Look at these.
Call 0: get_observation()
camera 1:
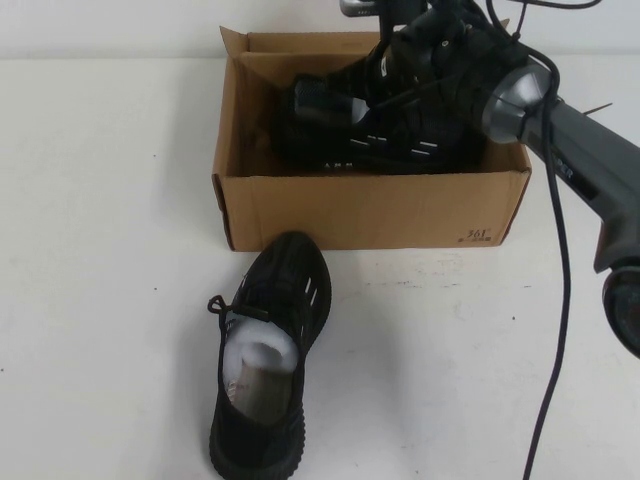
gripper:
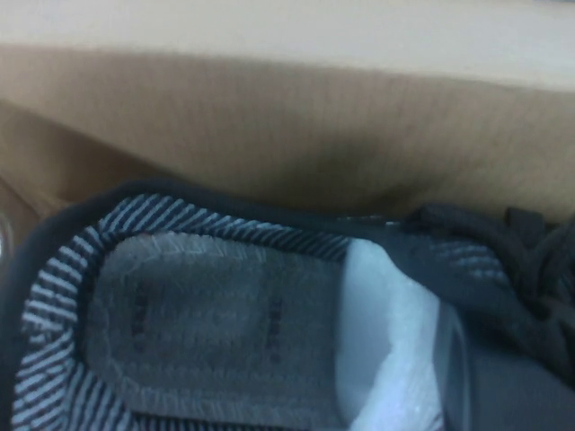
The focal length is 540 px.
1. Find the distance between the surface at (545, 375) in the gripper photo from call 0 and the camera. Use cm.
~8.1 centimeters
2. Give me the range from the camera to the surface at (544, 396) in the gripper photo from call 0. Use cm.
~7.5 centimeters
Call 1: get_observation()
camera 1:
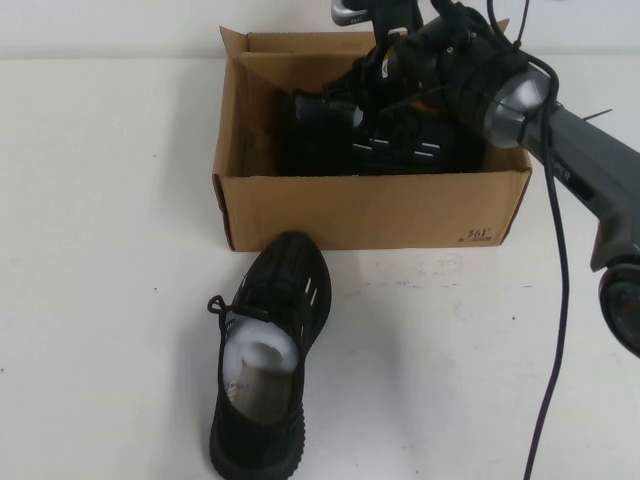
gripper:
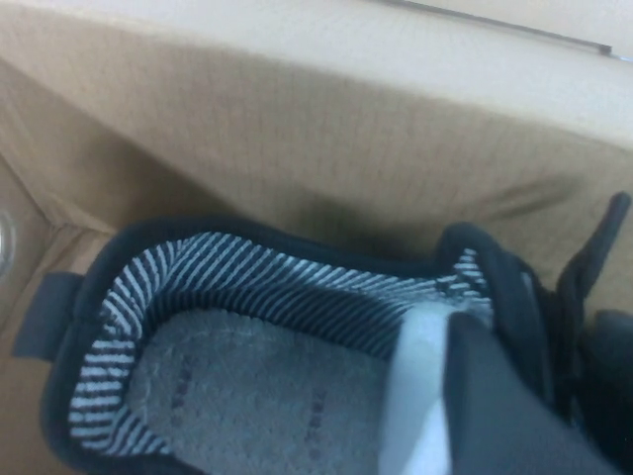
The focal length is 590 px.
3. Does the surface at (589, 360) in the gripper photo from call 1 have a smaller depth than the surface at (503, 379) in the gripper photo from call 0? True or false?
false
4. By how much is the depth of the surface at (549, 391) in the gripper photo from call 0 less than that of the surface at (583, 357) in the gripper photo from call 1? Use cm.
3.1 centimeters
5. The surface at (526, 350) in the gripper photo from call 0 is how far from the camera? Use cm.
~8.8 centimeters
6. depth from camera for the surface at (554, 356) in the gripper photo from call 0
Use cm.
~8.8 centimeters
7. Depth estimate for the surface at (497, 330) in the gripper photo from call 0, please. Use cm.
~9.4 centimeters
